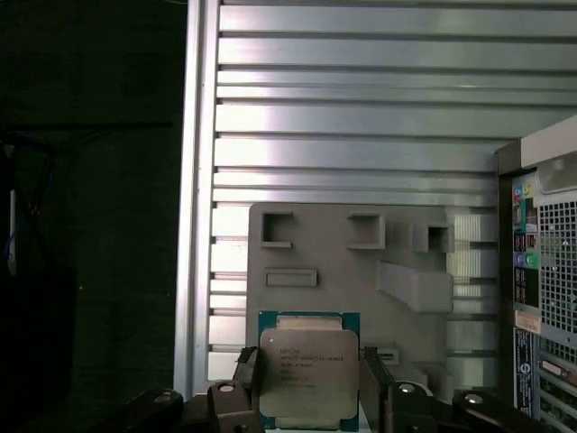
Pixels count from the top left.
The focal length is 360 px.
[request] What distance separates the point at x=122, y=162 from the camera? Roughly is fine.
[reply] Its depth is about 49 inches.
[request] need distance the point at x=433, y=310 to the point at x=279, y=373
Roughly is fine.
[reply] They're about 6 inches apart.
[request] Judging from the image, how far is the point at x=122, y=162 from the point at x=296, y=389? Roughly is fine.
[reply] 50 inches or so.
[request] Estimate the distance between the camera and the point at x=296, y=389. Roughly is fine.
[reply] Roughly 6 inches.
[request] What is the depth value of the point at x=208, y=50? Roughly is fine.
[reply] Somewhere near 16 inches.
